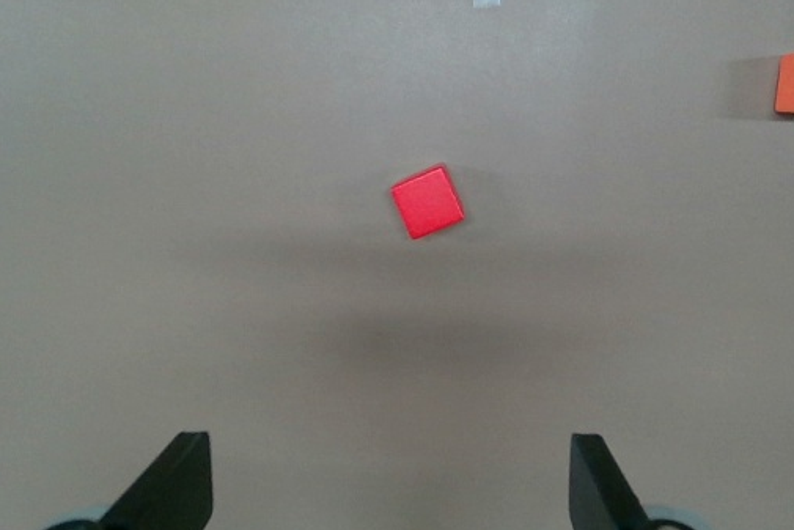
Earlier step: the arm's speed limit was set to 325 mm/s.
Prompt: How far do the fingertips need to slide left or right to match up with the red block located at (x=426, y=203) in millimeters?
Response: 6 millimeters right

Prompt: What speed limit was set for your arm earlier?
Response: It was set to 325 mm/s.

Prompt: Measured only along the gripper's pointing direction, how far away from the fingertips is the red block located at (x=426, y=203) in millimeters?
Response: about 359 millimeters

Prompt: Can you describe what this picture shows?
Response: A red block sits on a plain grey surface, with part of an orange block at the right edge, a small pale patch at the top edge and two dark gripper fingers at the bottom.

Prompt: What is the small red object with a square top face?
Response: A block.

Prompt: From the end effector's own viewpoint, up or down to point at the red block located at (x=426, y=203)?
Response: up

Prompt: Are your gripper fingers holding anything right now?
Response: No, they are empty.

